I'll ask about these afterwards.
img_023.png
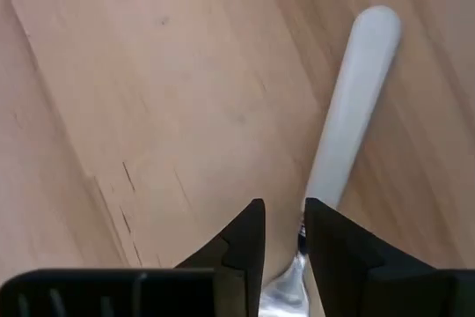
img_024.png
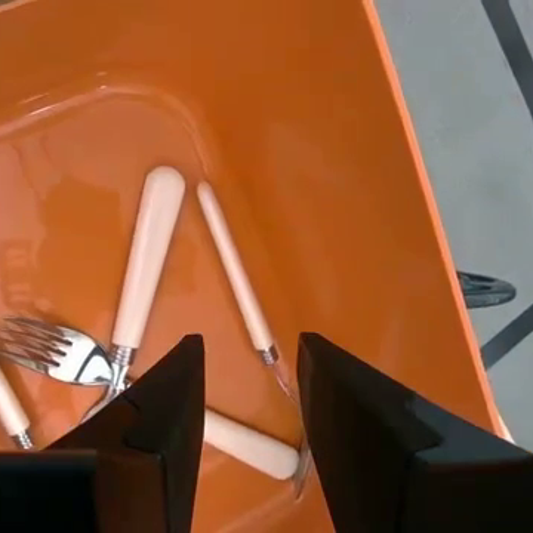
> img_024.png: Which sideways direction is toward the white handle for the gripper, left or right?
left
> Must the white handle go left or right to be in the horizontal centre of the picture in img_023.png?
left
